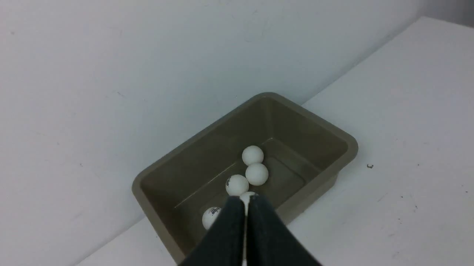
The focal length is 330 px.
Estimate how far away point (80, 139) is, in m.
0.46
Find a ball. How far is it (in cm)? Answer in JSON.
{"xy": [252, 154], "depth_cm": 58.4}
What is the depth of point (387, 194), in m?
0.51
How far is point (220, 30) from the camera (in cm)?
50.5
